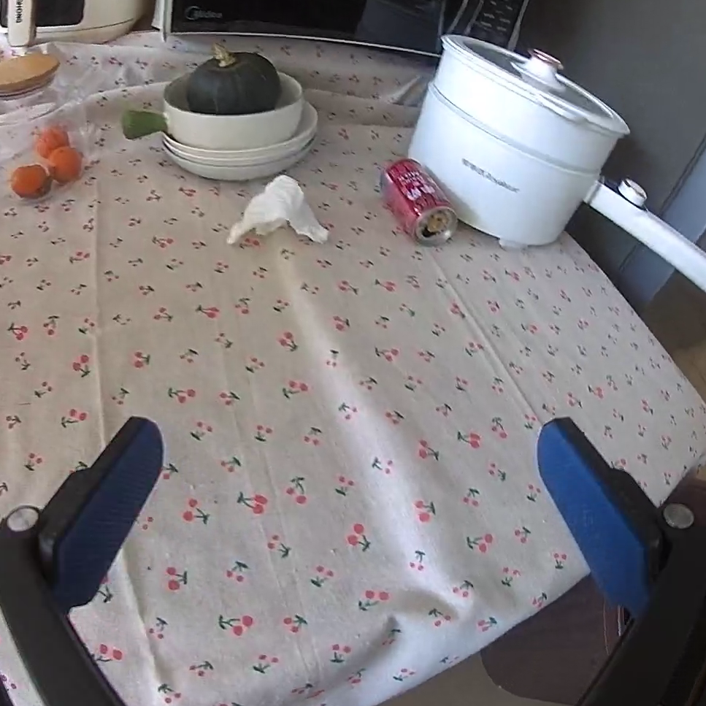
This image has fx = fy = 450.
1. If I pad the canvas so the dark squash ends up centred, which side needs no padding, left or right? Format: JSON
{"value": "right"}
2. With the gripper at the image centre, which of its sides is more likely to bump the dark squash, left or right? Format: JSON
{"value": "left"}
